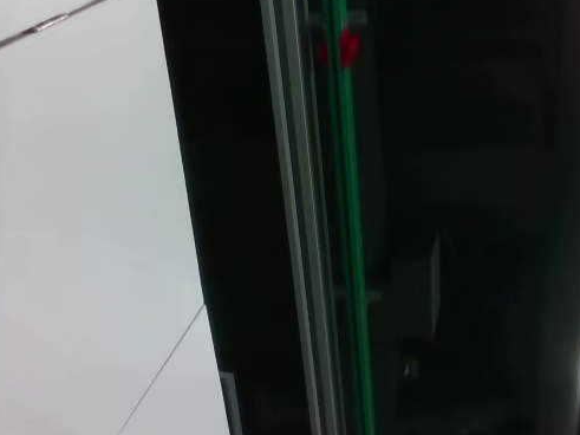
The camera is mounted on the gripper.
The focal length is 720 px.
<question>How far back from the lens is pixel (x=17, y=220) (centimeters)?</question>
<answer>59.6</answer>
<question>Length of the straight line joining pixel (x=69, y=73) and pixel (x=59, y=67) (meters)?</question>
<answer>0.015</answer>
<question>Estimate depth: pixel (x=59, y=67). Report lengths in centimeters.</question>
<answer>63.3</answer>
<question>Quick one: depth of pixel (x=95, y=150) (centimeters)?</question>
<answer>69.6</answer>
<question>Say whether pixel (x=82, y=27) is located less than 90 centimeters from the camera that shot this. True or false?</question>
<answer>true</answer>
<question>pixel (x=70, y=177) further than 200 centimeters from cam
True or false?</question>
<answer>false</answer>
